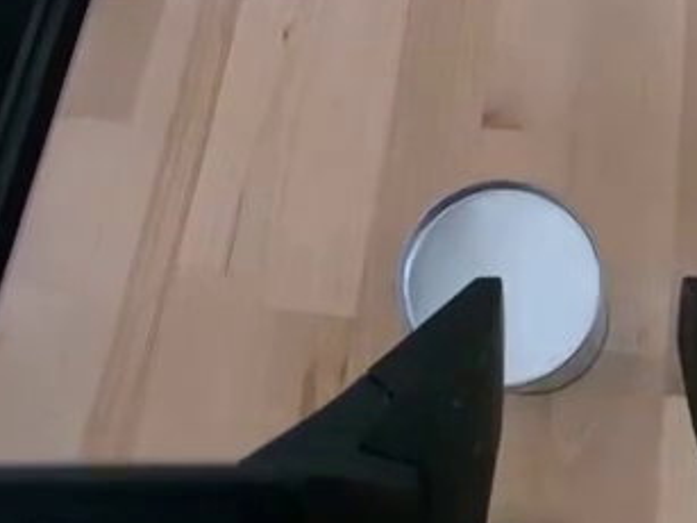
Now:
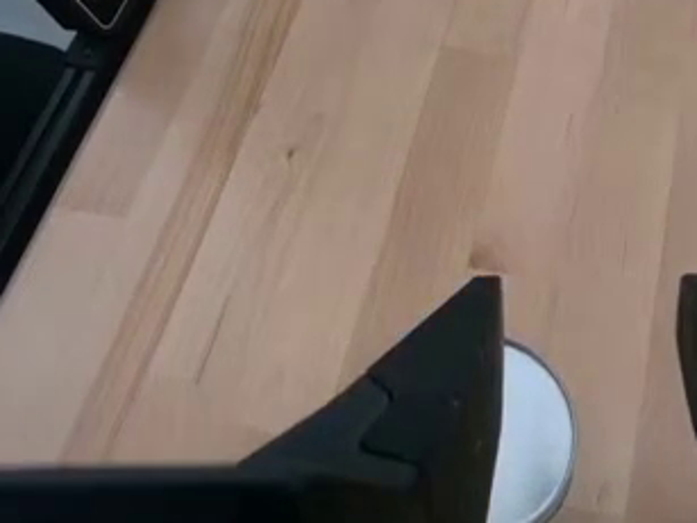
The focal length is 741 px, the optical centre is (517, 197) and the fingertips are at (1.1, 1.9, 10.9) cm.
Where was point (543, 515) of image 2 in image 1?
[582, 362]
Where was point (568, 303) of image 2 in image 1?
[588, 152]
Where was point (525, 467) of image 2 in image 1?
[552, 318]
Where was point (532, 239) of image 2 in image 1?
[545, 90]
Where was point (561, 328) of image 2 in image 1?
[583, 179]
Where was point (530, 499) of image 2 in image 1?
[562, 340]
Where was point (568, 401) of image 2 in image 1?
[595, 248]
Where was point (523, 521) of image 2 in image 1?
[561, 367]
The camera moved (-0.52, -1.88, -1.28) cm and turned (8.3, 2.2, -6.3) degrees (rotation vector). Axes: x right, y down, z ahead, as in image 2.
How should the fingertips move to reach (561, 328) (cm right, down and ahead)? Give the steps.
Match in image 1: (583, 179)
Lens distortion: small
Without the rotation = (583, 179) rotated by (-8.3, -2.2, 6.3) degrees = (550, 292)
Disparity in y = 292 - 328 = -36 px
Pixels from centre = 292 - 197 = 95 px
Depth = (focal length * move down - pixels from centre * move ahead) / disparity = (741 * (-1.88) - 95 * (-1.28)) / (-36) = (-1393.08 - (-121.6)) / (-36) = -1271.48 / (-36) = 35.3 cm
Right of the camera = (x - centre x) * depth / focal length = (561 - 517) * 35.3 / 741 = 2.1 cm
Down from the camera = (y - centre y) * depth / focal length = (328 - 197) * 35.3 / 741 = 6.2 cm
Offset = (right, down, depth) - fingertips = (2.1, 6.2, 35.3) - (1.1, 1.9, 10.9) = (1.0, 4.3, 24.4) cm
If I closed now, would that point be between the fingertips? no
